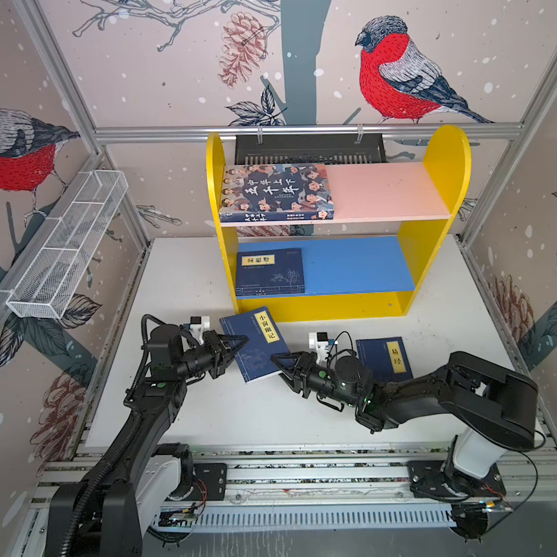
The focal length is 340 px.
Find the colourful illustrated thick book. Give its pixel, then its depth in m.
(252, 192), 0.723 m
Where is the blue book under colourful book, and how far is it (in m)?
(264, 272), 0.928 m
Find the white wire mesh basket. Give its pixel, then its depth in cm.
(43, 289), 70.6 cm
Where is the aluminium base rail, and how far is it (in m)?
(271, 491), 0.735 m
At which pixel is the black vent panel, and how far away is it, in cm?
(273, 149), 95.5 cm
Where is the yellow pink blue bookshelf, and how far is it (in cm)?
(386, 228), 125.2 cm
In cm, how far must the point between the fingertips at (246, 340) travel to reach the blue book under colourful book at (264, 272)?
20.7
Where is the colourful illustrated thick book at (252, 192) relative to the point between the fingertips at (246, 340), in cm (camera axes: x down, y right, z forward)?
-33.5, 2.2, -8.0
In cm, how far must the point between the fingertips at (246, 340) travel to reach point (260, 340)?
3.2
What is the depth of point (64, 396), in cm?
84.2
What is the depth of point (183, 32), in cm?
79.0
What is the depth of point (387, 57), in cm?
83.3
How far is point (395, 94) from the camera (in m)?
0.90
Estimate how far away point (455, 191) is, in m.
0.68
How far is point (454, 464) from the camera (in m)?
0.63
